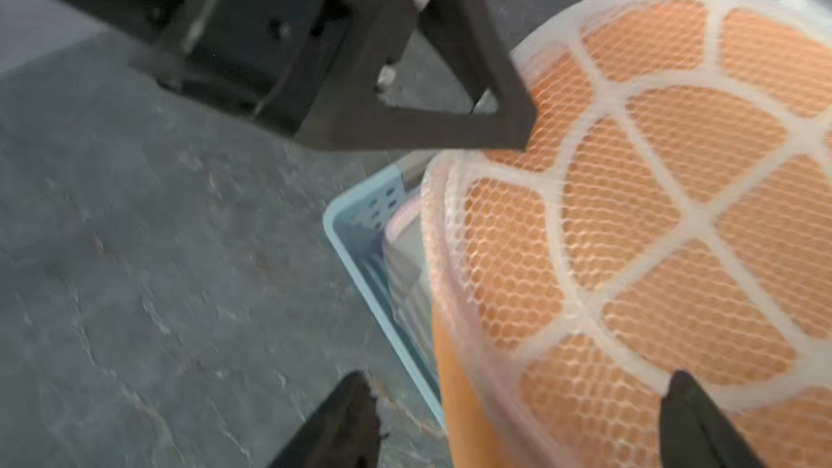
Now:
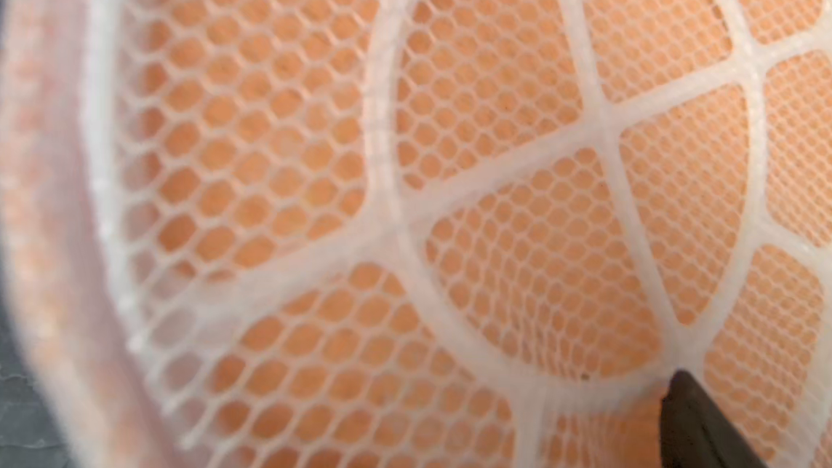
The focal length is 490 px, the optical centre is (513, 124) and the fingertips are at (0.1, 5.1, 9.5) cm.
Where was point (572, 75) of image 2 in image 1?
[665, 198]
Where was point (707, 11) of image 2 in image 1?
[756, 118]
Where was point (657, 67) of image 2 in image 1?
[729, 165]
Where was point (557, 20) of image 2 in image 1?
[643, 173]
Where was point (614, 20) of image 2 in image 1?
[687, 150]
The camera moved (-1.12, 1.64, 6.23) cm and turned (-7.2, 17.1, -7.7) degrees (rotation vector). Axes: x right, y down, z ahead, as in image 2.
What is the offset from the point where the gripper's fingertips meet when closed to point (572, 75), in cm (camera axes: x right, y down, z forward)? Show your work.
Same point in image 1: (665, 198)
Lens distortion: small, but non-square pixels can throw off triangulation
Depth ≈ 8.9 cm
Right of the camera = (x - centre x) × depth / focal length = (572 - 513) × 8.9 / 490 = 1.1 cm
Down from the camera = (y - centre y) × depth / focal length = (75 - 124) × 8.9 / 490 = -0.9 cm
Offset = (right, down, depth) - fingertips = (1.1, -0.9, 8.9) - (0.1, 5.1, 9.5) = (1.0, -6.0, -0.6) cm
Between the fingers? no
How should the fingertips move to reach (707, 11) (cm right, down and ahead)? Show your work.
Same point in image 1: (756, 118)
Lens distortion: small
With the camera's turn undone = (756, 118) rotated by (7.2, -17.1, 7.7) degrees = (597, 80)
Parallax in x = 597 - 707 = -110 px
Pixels from centre = 597 - 513 = 84 px
Depth = (focal length × move right - pixels from centre × move ahead) / parallax = (490 × (-1.12) - 84 × 6.23) / (-110) = (-548.8 - 523.32) / (-110) = -1072.12 / (-110) = 9.7 cm
Right of the camera ≈ 3.8 cm
Down from the camera ≈ -2.1 cm
Offset = (right, down, depth) - fingertips = (3.8, -2.1, 9.7) - (0.1, 5.1, 9.5) = (3.7, -7.2, 0.2) cm
Between the fingers? no
